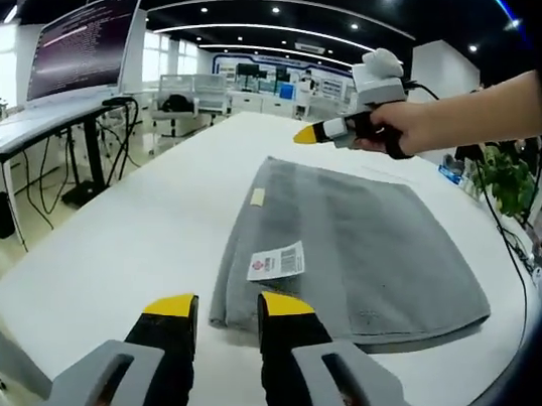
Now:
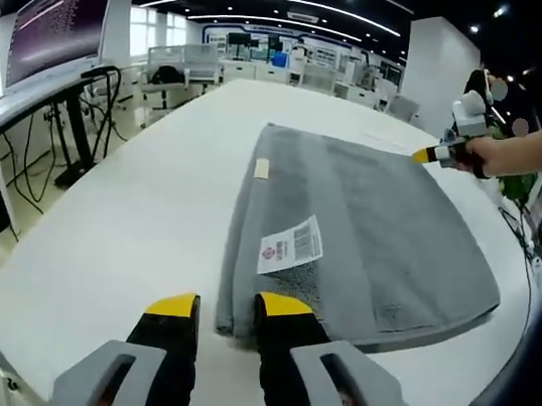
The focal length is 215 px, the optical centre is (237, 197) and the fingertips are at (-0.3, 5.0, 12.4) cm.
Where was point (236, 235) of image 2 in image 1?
[231, 249]
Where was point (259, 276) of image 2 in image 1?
[249, 282]
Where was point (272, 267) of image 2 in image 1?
[260, 276]
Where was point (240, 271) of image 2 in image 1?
[233, 277]
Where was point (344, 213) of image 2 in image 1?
[329, 235]
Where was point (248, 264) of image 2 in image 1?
[240, 272]
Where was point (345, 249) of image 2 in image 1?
[326, 266]
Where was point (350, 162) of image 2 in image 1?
[341, 191]
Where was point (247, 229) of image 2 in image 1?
[241, 245]
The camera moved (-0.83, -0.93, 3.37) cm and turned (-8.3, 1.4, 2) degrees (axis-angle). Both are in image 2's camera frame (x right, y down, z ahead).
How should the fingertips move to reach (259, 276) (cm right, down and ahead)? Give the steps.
Same point in image 1: (249, 282)
Lens distortion: too large to triangulate
Estimated depth ≈ 13.3 cm
Right of the camera ≈ 1.4 cm
Down from the camera ≈ 5.1 cm
Offset = (right, down, depth) − fingertips = (1.4, 5.1, 13.3) − (-0.3, 5.0, 12.4) = (1.7, 0.1, 0.9) cm
Would closing now pinch that exact spot? maybe
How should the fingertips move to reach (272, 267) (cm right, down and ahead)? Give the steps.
Same point in image 1: (260, 276)
Lens distortion: small
Corrected for the turn = (260, 276) rotated by (8.3, -1.4, -2) degrees = (256, 241)
Parallax in y = 241 − 267 = -26 px
Pixels from centre = 241 − 197 = 44 px
Depth = (focal length × move down − pixels from centre × move ahead) ÷ parallax = (215 × (-0.93) − 44 × 3.37) ÷ (-26) = (-199.95 − 148.28) ÷ (-26) = -348.23 ÷ (-26) = 13.4 cm
Right of the camera ≈ 2.3 cm
Down from the camera ≈ 4.5 cm
Offset = (right, down, depth) − fingertips = (2.3, 4.5, 13.4) − (-0.3, 5.0, 12.4) = (2.6, -0.5, 1.0) cm
Would closing now pinch that exact spot? maybe
